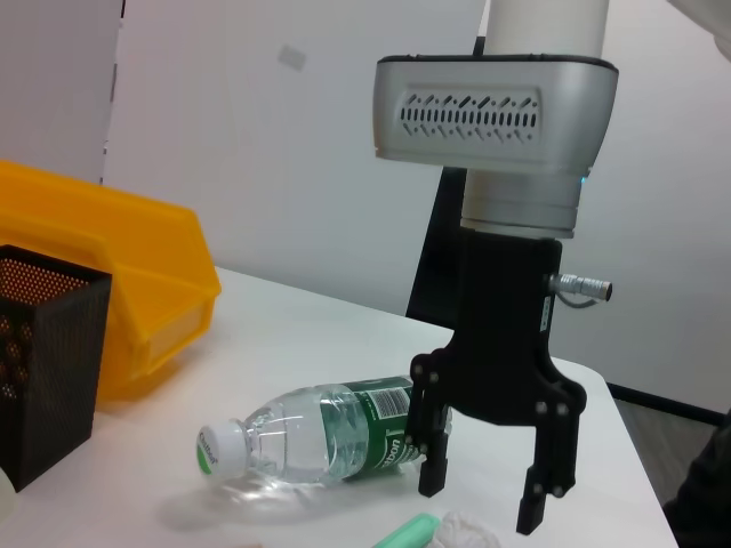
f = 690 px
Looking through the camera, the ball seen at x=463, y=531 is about 38 centimetres away.
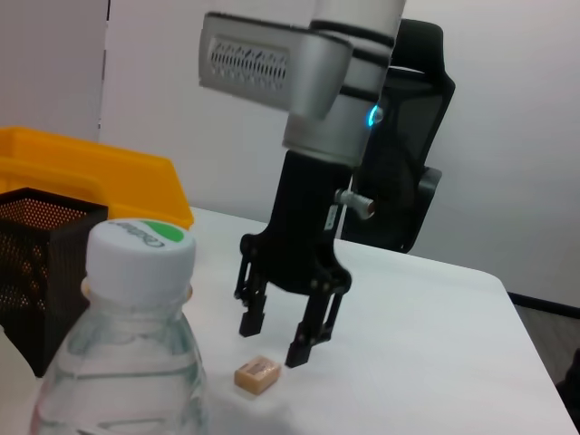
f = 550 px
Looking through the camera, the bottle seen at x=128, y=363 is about 17 centimetres away.
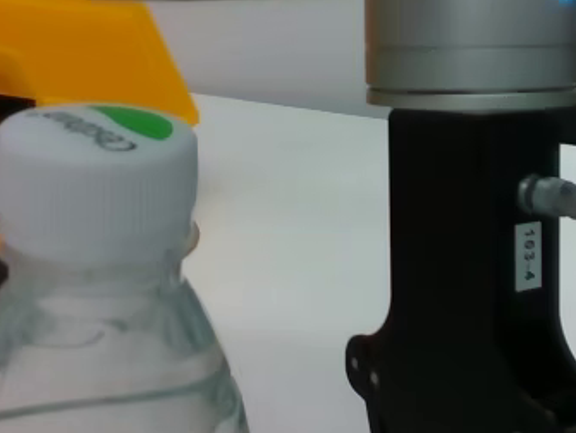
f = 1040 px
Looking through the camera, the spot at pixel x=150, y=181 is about 16 centimetres away.
